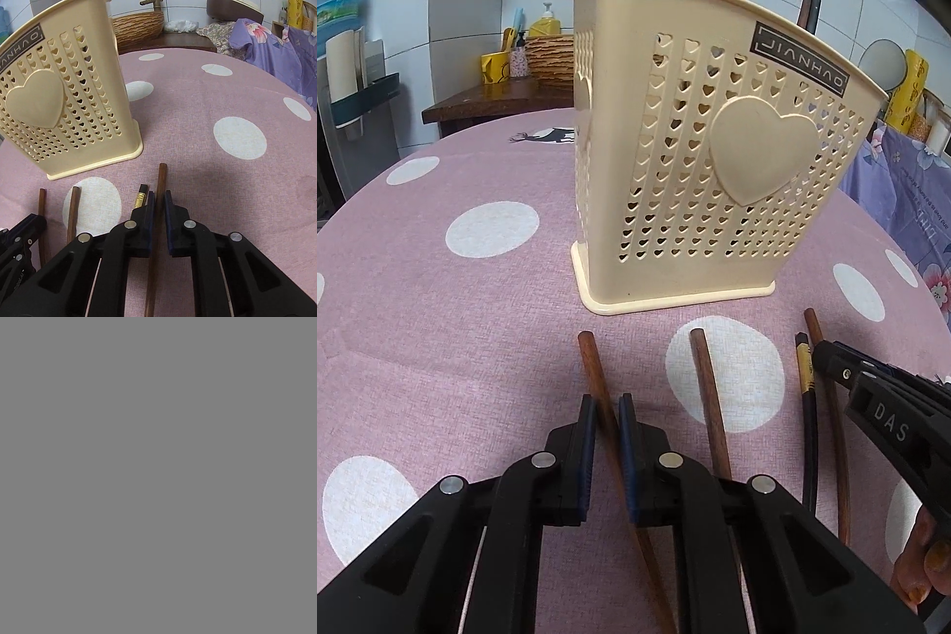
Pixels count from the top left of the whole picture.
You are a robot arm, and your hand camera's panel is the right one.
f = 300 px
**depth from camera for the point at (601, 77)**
About 6.7 cm.

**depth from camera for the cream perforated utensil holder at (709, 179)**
About 10.5 cm.

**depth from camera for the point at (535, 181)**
About 23.4 cm.

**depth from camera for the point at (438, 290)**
About 15.1 cm.

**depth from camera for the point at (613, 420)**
About 12.3 cm.

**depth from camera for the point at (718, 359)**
About 15.3 cm.

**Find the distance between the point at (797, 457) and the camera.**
About 12.5 cm.

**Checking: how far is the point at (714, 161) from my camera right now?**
Approximately 9.7 cm.

